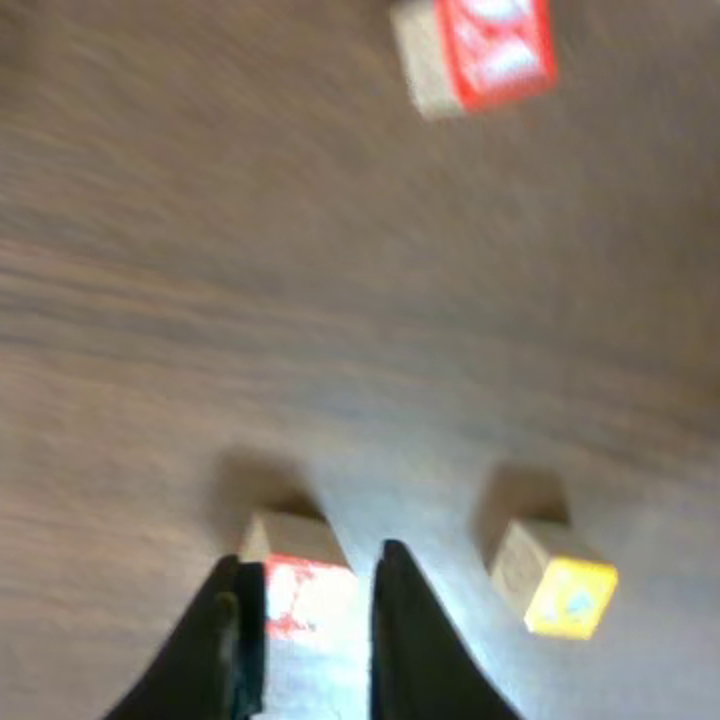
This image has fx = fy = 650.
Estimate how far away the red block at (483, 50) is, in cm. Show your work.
Actual size: about 4.4 cm
Endpoints: (401, 63), (553, 40)
Size in pixels = sqrt((553 - 401)^2 + (63 - 40)^2) = 154 px
Depth = focal length * actual size / size in pixels = 650 * 4.4 / 154 = 18.6 cm
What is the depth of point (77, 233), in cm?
19.9
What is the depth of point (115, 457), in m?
0.222
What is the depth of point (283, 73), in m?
0.196
